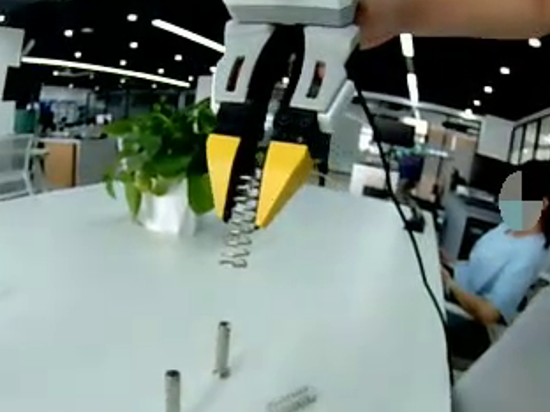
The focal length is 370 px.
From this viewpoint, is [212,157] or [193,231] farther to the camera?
[193,231]

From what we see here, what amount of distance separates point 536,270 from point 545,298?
0.824m

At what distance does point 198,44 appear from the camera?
5.732 metres

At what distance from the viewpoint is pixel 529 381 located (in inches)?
10.23

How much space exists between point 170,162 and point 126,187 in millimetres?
149

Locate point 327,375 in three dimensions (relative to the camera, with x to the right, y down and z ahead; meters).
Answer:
(0.056, 0.174, 0.357)

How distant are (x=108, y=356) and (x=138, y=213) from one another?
0.492m

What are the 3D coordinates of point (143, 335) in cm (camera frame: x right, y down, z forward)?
(-14.7, 14.0, 38.0)

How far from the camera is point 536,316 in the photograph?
30.0cm

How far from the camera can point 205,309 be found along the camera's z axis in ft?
1.532

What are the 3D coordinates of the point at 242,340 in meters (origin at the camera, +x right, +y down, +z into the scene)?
(-0.037, 0.152, 0.404)

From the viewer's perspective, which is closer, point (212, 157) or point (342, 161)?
point (212, 157)

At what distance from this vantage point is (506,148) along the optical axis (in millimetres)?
5814

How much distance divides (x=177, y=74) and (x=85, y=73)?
5.482 ft

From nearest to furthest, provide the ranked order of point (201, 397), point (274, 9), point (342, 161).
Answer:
point (274, 9)
point (201, 397)
point (342, 161)

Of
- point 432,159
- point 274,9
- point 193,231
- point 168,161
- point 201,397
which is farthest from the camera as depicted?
point 432,159

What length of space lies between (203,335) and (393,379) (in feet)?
0.726

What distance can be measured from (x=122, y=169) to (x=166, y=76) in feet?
20.028

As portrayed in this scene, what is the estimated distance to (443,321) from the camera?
52.8cm

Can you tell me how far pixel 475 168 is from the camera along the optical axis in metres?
3.334

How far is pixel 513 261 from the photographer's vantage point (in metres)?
0.964

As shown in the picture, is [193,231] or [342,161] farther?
[342,161]

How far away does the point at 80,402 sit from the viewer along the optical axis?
255 millimetres
